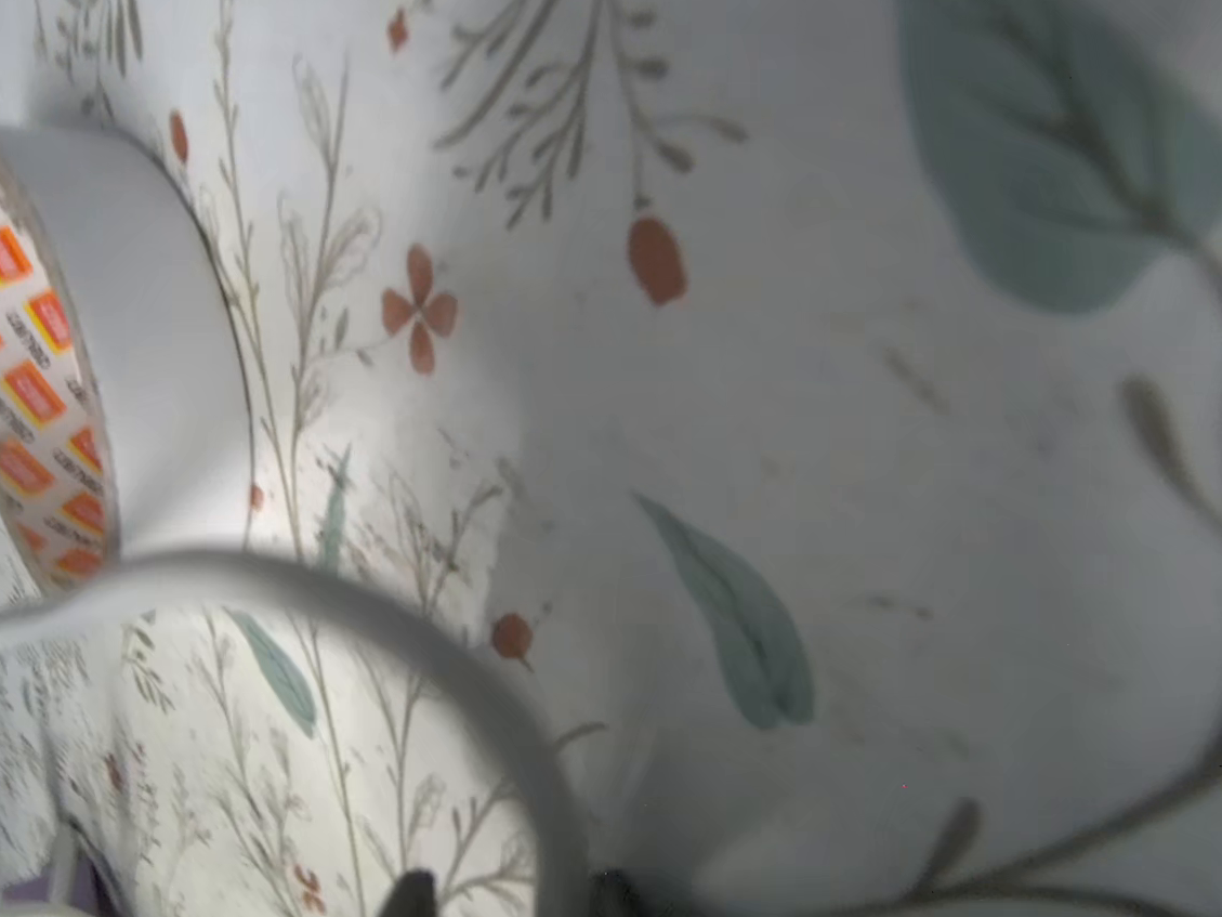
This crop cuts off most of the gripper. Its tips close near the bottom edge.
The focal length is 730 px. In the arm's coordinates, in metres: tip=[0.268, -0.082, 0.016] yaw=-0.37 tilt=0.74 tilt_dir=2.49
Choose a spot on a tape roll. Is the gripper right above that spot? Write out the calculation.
Tape roll: pixel (80, 287)
Where the gripper would land: (557, 885)
Error right in the image ≈ -0.078 m
Error up in the image ≈ 0.073 m
Image right, in the arm's axes = (cos(yaw), sin(yaw)) = (cos(-0.37), sin(-0.37)) = (0.932, -0.362)
Image up, in the arm's axes = (-sin(yaw), cos(yaw)) = (0.362, 0.932)
Move = error right · image right + error up · image up = -0.078 · (0.932, -0.362) + 0.073 · (0.362, 0.932) = (-0.046, 0.096) m
Goal = tip + move = (0.268, -0.082) + (-0.046, 0.096) = (0.222, 0.014) m
Distance to move = √((-0.046)² + 0.096²) = 0.106 m
Lined up (within 0.02 m)? 0.106 ≥ 0.02, so no
